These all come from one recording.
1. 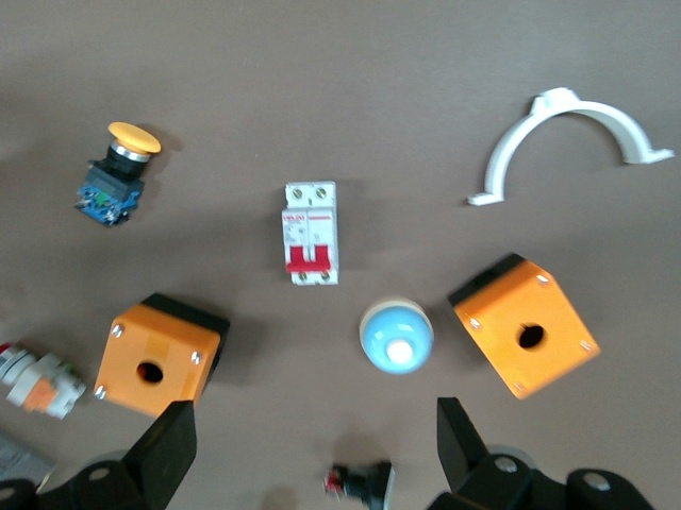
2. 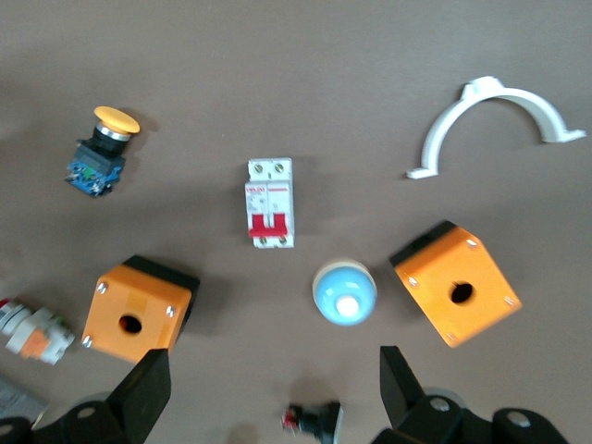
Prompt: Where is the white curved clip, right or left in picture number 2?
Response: Right.

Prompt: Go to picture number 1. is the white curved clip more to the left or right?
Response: Right.

